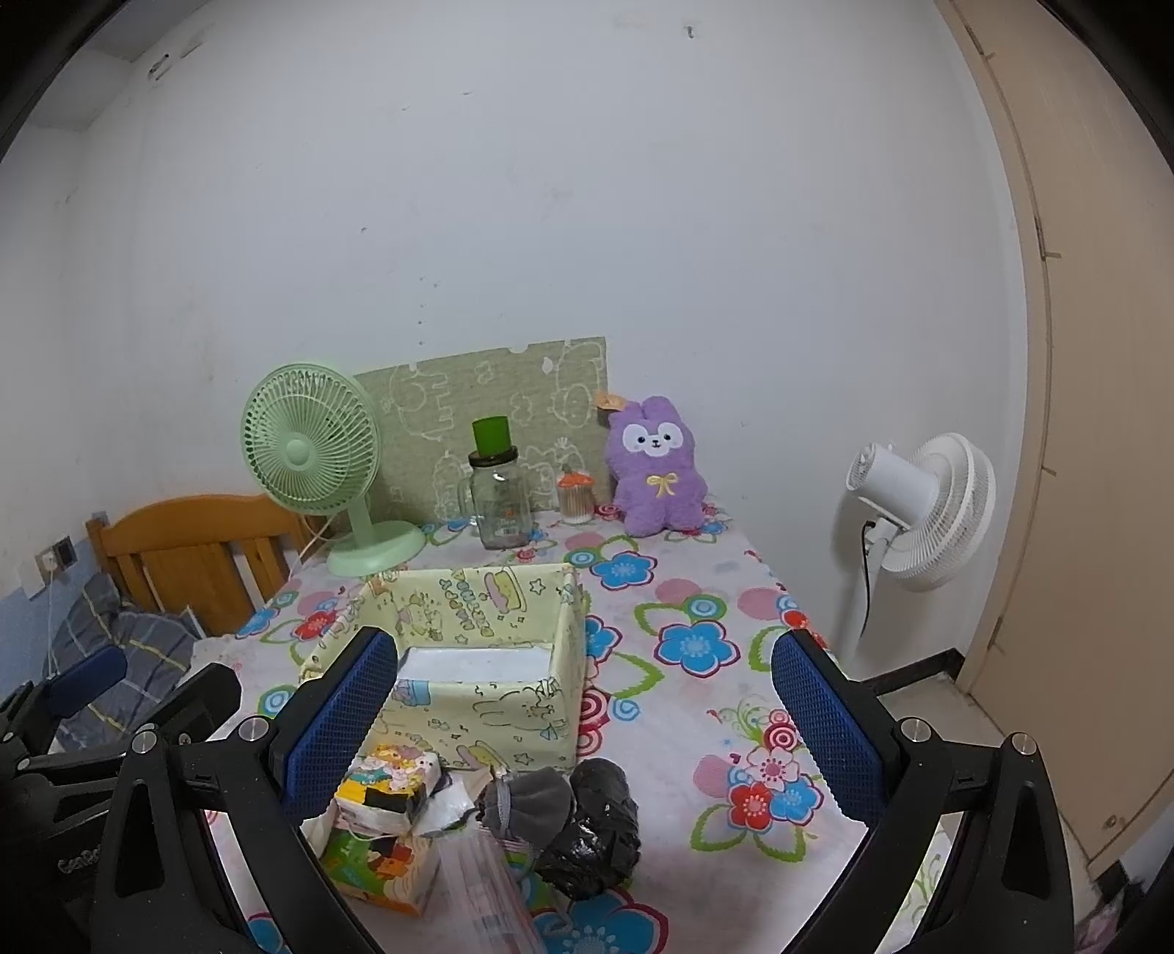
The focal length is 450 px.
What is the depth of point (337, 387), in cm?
49.8
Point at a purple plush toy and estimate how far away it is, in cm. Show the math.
Location: (662, 488)
Endpoints: (615, 475), (693, 458)
Span in the image = sqrt((693 - 615)^2 + (475 - 458)^2) = 80 px
True span: about 11.9 cm
Distance from the camera = focal length * true span / span in the image = 450 * 11.9 / 80 = 66.9 cm
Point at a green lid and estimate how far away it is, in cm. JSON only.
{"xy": [491, 432], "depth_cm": 60.9}
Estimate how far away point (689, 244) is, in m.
0.640
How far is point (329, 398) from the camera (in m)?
0.494
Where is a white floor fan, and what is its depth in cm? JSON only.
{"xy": [931, 501], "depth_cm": 59.0}
